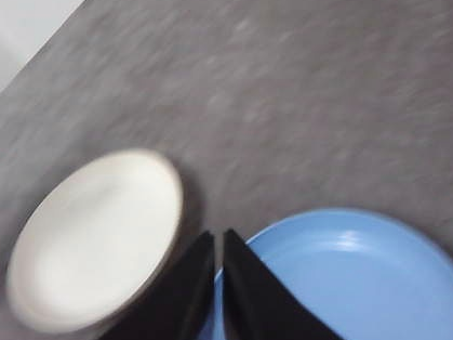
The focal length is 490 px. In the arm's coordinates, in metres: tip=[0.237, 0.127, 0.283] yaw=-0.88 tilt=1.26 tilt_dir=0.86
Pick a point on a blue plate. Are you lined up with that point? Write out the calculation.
Blue plate: pixel (370, 305)
Where the gripper would land if lowered vertically: below the image
Gap right in the image ≈ -0.002 m
Gap up in the image ≈ 0.109 m
Image right, in the arm's axes = (cos(yaw), sin(yaw)) = (cos(-0.88), sin(-0.88)) = (0.637, -0.771)
Image up, in the arm's axes = (-sin(yaw), cos(yaw)) = (0.771, 0.637)
Move = gap right · image right + gap up · image up = -0.002 · (0.637, -0.771) + 0.109 · (0.771, 0.637) = (0.083, 0.071) m
New position = tip + move = (0.237, 0.127) + (0.083, 0.071) = (0.320, 0.198) m
Length of the move = √(0.083² + 0.071²) = 0.109 m
Lined up (within 0.02 m)? 0.109 ≥ 0.02, so no
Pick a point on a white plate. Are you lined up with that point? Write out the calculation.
White plate: pixel (94, 240)
Where the gripper would land if lowered vertically: below the image
Gap right in the image ≈ -0.259 m
Gap up in the image ≈ 0.234 m
Image right, in the arm's axes = (cos(yaw), sin(yaw)) = (cos(-0.88), sin(-0.88)) = (0.637, -0.771)
Image up, in the arm's axes = (-sin(yaw), cos(yaw)) = (0.771, 0.637)
Move = gap right · image right + gap up · image up = -0.259 · (0.637, -0.771) + 0.234 · (0.771, 0.637) = (0.015, 0.349) m
New position = tip + move = (0.237, 0.127) + (0.015, 0.349) = (0.252, 0.476) m
Length of the move = √(0.015² + 0.349²) = 0.349 m
Lined up (within 0.02 m)? 0.349 ≥ 0.02, so no
